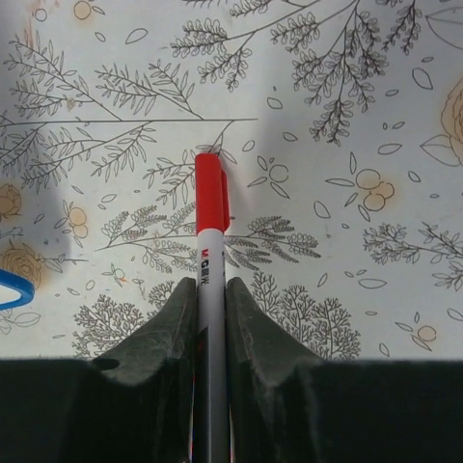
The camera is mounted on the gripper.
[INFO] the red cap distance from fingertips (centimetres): 5.1
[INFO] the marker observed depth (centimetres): 9.9
